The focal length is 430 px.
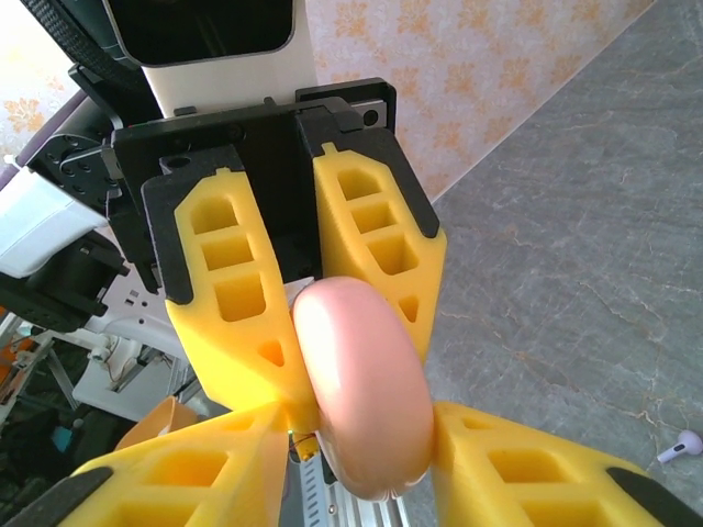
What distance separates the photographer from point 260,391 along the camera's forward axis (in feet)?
0.293

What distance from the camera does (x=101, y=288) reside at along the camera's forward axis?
42.9 cm

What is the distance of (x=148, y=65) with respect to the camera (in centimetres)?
11.5

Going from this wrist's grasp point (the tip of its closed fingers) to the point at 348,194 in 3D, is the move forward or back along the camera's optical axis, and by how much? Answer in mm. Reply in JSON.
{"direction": "forward", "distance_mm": 26}

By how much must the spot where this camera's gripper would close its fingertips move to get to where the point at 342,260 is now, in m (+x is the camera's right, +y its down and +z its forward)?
(-0.004, -0.035, 0.019)

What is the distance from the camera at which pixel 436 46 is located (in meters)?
0.665

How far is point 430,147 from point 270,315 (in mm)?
711

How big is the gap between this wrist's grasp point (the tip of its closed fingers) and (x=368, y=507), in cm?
46.0

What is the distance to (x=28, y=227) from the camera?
326 millimetres

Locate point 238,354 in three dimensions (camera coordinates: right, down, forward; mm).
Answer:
(-24, 19, 88)

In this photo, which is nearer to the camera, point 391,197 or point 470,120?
point 391,197

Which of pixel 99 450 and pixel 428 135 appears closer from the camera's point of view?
pixel 428 135

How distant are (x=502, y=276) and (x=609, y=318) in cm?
14.1

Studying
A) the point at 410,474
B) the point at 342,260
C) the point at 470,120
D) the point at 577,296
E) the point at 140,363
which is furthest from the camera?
the point at 140,363

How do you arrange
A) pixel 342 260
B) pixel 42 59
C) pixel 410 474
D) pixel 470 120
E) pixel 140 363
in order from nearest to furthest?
pixel 410 474 → pixel 342 260 → pixel 42 59 → pixel 470 120 → pixel 140 363

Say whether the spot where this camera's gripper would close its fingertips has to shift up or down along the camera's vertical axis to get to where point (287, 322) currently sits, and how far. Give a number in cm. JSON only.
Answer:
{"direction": "up", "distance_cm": 2.2}

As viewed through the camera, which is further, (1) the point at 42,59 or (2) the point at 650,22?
(2) the point at 650,22

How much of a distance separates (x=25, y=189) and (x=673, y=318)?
527 millimetres

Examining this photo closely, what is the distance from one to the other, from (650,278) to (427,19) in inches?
18.86

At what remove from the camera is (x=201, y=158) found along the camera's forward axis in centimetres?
11.8

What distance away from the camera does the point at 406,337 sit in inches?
3.29

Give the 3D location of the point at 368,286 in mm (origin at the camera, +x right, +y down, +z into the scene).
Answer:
(3, 6, 91)

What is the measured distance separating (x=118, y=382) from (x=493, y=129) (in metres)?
1.260

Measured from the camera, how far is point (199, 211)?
0.105m

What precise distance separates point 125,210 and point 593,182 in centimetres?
52.7

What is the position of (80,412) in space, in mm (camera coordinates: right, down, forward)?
(-1696, 939, 2620)

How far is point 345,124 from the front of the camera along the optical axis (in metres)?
0.125
